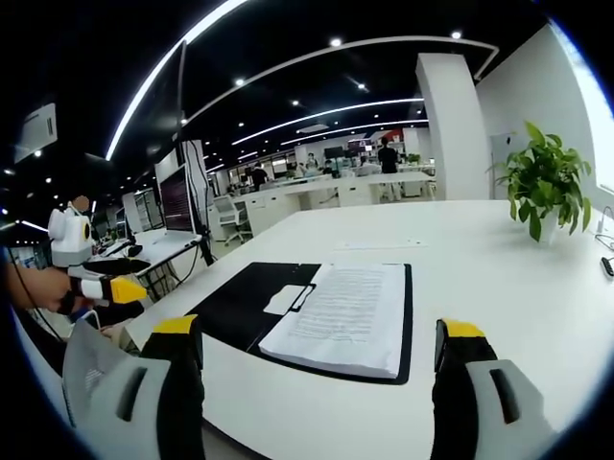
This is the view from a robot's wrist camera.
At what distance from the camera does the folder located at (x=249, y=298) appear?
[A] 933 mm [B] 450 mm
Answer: [B] 450 mm
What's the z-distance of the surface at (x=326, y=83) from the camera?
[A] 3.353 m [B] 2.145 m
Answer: [A] 3.353 m
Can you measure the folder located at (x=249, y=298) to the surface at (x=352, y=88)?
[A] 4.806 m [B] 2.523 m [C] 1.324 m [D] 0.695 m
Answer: [A] 4.806 m
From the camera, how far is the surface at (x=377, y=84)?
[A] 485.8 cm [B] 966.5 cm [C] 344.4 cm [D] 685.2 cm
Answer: [C] 344.4 cm
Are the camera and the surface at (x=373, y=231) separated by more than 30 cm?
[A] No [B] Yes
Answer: [B] Yes
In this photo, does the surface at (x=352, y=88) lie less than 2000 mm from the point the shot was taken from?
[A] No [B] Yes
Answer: [A] No
